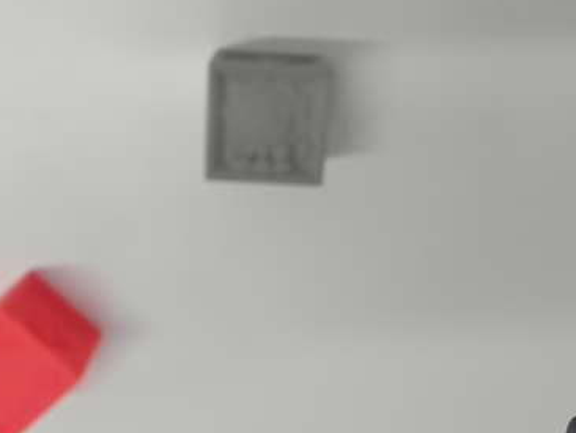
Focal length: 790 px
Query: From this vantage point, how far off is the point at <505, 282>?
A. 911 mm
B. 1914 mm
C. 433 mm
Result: C
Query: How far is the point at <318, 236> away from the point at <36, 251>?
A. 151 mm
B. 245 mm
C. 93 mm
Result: A
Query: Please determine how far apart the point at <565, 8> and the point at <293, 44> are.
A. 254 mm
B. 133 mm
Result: B
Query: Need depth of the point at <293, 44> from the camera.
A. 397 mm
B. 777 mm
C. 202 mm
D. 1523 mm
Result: A
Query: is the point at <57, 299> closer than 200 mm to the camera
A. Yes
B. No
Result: B
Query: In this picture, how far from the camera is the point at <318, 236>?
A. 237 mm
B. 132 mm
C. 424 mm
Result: C
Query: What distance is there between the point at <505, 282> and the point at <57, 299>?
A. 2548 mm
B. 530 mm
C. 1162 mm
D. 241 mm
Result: D
